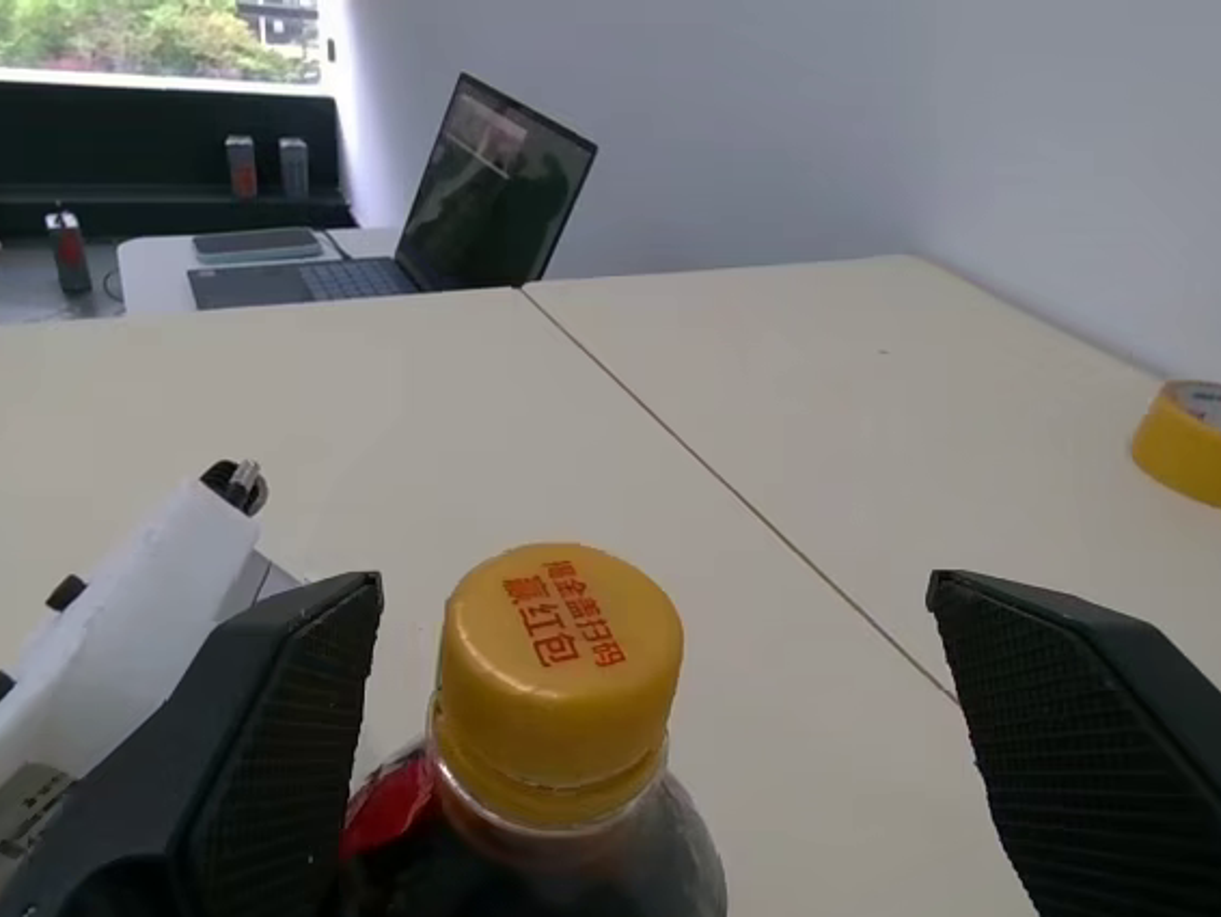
- Any idea how wide the yellow cap @ (559,637) is?
- 2.2 cm
- How far does the bottle @ (529,890) lie from the point of view of this shot?
- 9.0 cm
